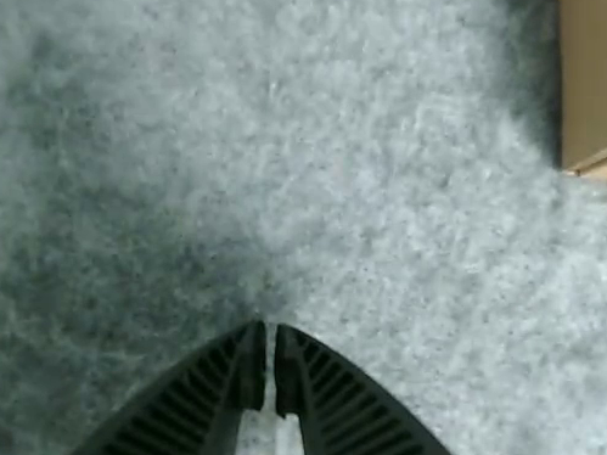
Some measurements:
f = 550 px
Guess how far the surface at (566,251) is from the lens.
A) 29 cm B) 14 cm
B
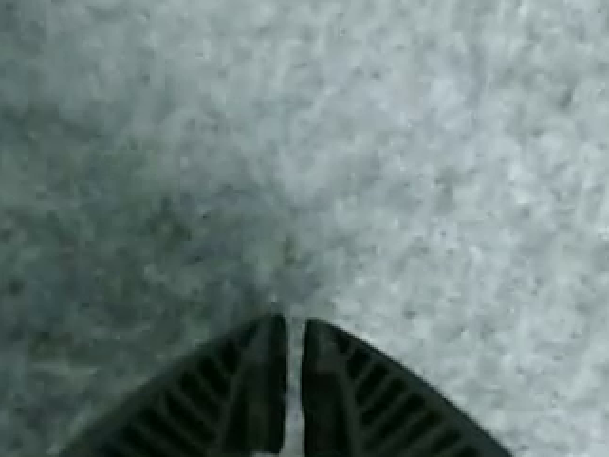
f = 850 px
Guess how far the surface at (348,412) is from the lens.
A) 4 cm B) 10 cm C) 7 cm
B
